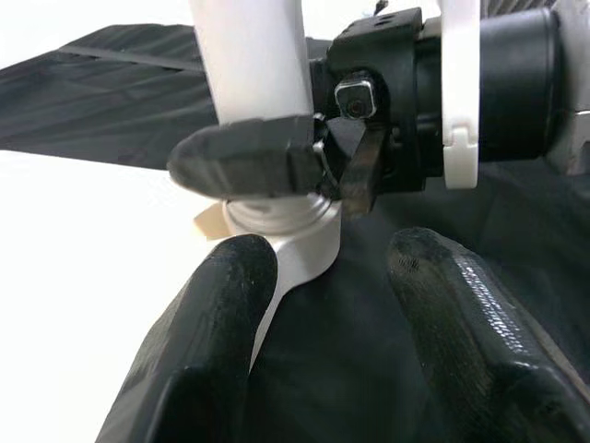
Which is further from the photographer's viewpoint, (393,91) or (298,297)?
(298,297)

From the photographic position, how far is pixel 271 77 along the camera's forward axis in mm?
130

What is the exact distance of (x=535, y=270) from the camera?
206 mm

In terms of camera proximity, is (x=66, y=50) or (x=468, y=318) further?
(x=66, y=50)

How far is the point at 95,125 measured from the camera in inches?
14.01

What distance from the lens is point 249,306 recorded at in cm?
7.7

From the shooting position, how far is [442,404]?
6.8 cm

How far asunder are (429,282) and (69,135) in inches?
14.64

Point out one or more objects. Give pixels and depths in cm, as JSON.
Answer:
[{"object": "leg", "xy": [248, 55], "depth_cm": 12.7}]

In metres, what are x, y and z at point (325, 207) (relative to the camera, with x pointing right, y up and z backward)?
(0.013, 0.006, -0.169)

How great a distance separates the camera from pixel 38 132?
1.177ft

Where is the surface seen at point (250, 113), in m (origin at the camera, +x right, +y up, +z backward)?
(-0.017, 0.039, -0.135)

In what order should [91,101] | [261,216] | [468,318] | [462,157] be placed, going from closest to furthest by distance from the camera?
1. [468,318]
2. [462,157]
3. [261,216]
4. [91,101]

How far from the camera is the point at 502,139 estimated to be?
115 mm

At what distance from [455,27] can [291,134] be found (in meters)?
0.057

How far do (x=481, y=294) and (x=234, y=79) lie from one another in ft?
0.350

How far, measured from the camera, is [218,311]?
0.066 meters

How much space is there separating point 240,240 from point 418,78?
7.4 cm
